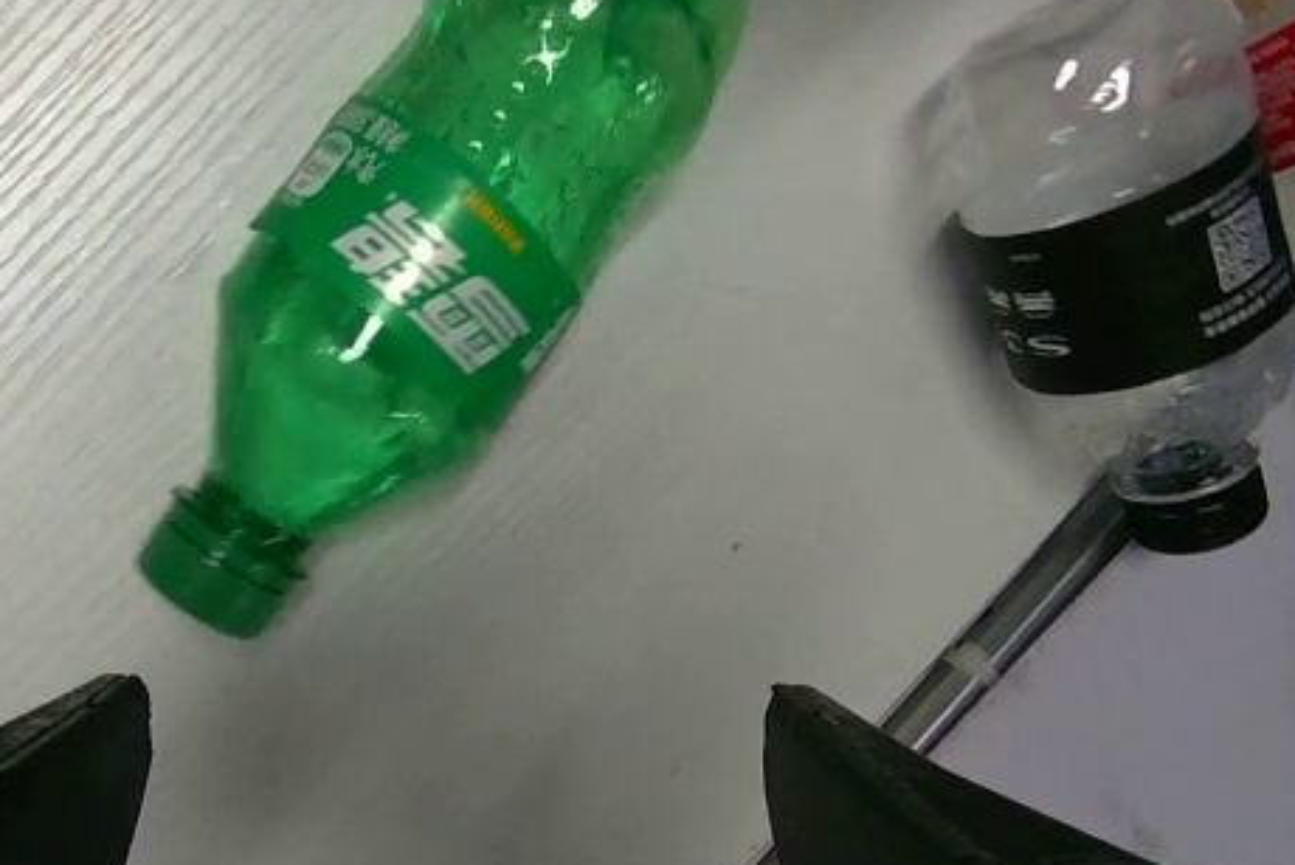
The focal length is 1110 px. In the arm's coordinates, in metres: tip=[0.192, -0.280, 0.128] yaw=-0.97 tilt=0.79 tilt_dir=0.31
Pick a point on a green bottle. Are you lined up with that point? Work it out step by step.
Green bottle: at (403, 288)
Going straight down, the gripper lands at: (335, 588)
Offset right in the image: about 0.005 m
Offset up in the image: about 0.061 m
Image right, in the arm's axes = (cos(yaw), sin(yaw)) = (cos(-0.97), sin(-0.97)) = (0.565, -0.825)
Image up, in the arm's axes = (-sin(yaw), cos(yaw)) = (0.825, 0.565)
Move = offset right * image right + offset up * image up = 0.005 * (0.565, -0.825) + 0.061 * (0.825, 0.565) = (0.053, 0.030) m
Target = tip + move = (0.192, -0.280) + (0.053, 0.030) = (0.245, -0.250) m
Length of the move = sqrt(0.053^2 + 0.030^2) = 0.061 m
Lined up (within 0.02 m)? 0.061 >= 0.02, so no
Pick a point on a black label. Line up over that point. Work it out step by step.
Black label: at (1152, 288)
Going straight down, the gripper lands at: (335, 588)
Offset right in the image: about 0.168 m
Offset up in the image: about 0.067 m
Image right, in the arm's axes = (cos(yaw), sin(yaw)) = (cos(-0.97), sin(-0.97)) = (0.565, -0.825)
Image up, in the arm's axes = (-sin(yaw), cos(yaw)) = (0.825, 0.565)
Move = offset right * image right + offset up * image up = 0.168 * (0.565, -0.825) + 0.067 * (0.825, 0.565) = (0.150, -0.101) m
Target = tip + move = (0.192, -0.280) + (0.150, -0.101) = (0.342, -0.381) m
Length of the move = sqrt(0.150^2 + (-0.101)^2) = 0.181 m
Lined up to begin with (within 0.02 m)? 0.181 >= 0.02, so no
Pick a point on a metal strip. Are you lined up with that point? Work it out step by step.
Metal strip: at (1085, 542)
Going straight down, the gripper lands at: (335, 588)
Offset right in the image: about 0.209 m
Offset up in the image: about 0.006 m
Image right, in the arm's axes = (cos(yaw), sin(yaw)) = (cos(-0.97), sin(-0.97)) = (0.565, -0.825)
Image up, in the arm's axes = (-sin(yaw), cos(yaw)) = (0.825, 0.565)
Move = offset right * image right + offset up * image up = 0.209 * (0.565, -0.825) + 0.006 * (0.825, 0.565) = (0.123, -0.169) m
Target = tip + move = (0.192, -0.280) + (0.123, -0.169) = (0.315, -0.449) m
Length of the move = sqrt(0.123^2 + (-0.169)^2) = 0.209 m
Lined up (within 0.02 m)? 0.209 >= 0.02, so no
